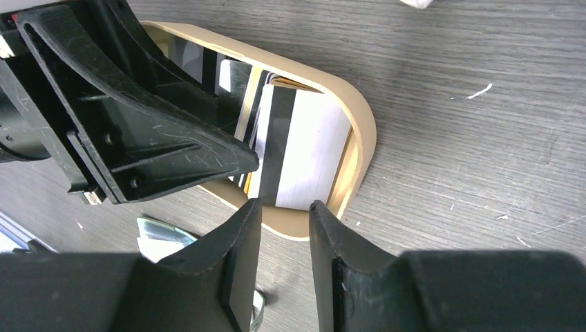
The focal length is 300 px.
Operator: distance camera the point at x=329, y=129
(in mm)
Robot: 177 mm
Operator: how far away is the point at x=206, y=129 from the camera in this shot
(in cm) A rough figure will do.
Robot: 16 cm
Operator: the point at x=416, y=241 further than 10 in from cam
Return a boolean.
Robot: False
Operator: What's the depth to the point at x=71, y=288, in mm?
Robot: 31 mm
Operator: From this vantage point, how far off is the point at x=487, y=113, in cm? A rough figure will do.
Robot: 15 cm
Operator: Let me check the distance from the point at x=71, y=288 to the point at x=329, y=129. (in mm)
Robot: 157 mm
